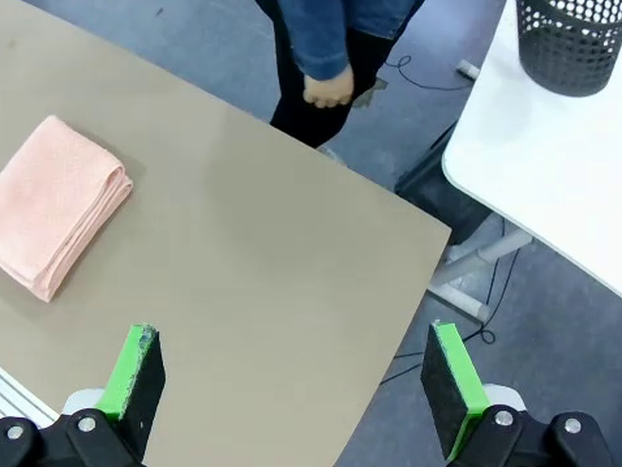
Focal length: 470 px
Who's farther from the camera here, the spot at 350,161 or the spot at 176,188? spot at 350,161
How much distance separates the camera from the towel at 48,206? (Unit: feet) 2.1
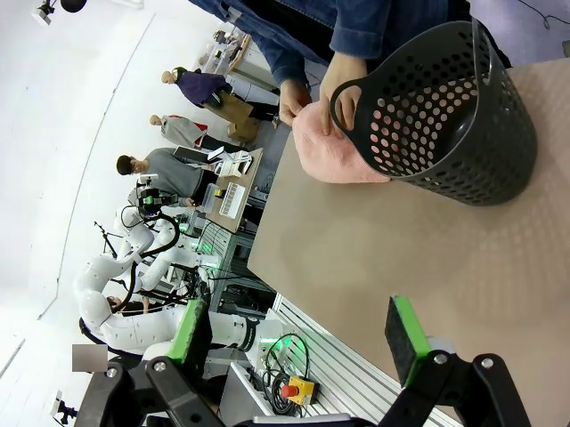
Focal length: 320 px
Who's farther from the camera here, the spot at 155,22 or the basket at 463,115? spot at 155,22
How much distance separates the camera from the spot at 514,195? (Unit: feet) 1.3
